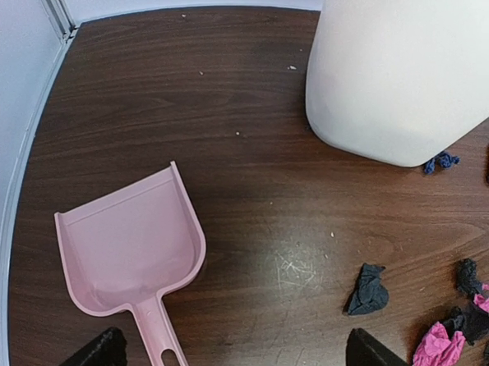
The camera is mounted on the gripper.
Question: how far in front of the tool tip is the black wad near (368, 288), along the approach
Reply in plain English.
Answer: Depth-wise, along the approach, the black wad near (368, 288) lies in front of the fingers by 12.6 centimetres.

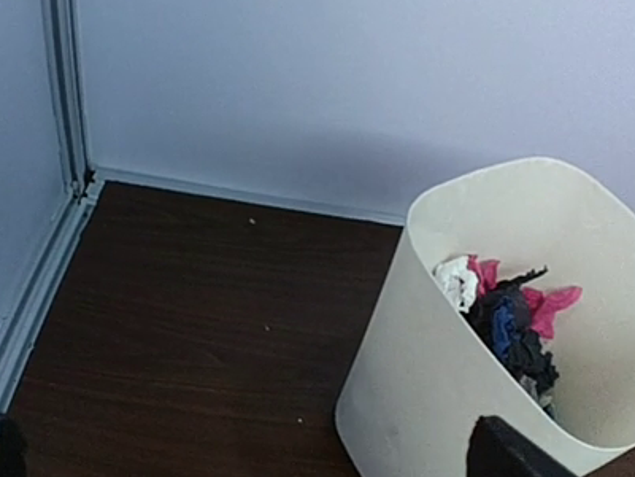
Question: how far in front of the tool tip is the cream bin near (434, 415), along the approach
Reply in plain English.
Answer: Depth-wise, along the approach, the cream bin near (434, 415) lies in front of the fingers by 14.6 centimetres.

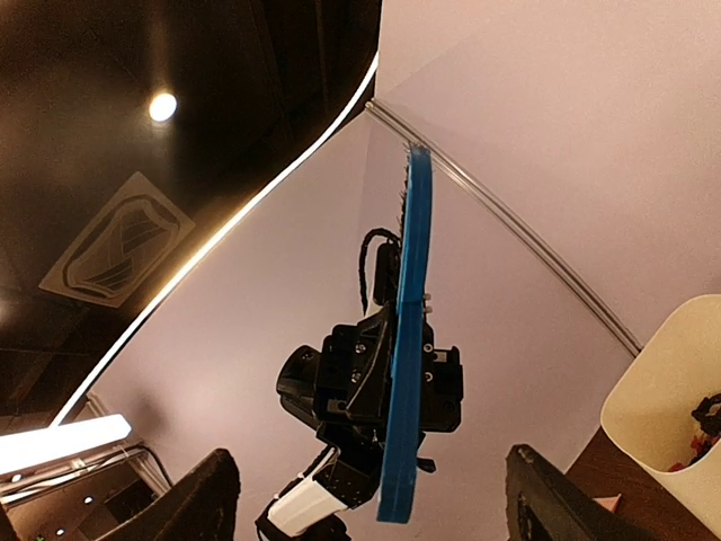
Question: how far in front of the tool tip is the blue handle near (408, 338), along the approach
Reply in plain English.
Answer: Depth-wise, along the approach, the blue handle near (408, 338) lies in front of the fingers by 4.5 centimetres.

